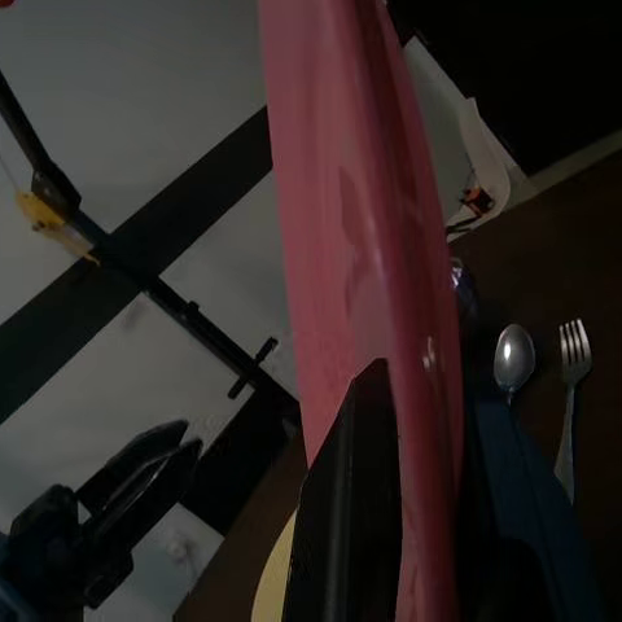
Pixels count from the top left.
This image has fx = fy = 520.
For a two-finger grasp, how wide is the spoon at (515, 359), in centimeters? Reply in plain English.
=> The estimated width of the spoon at (515, 359) is 3.1 cm.
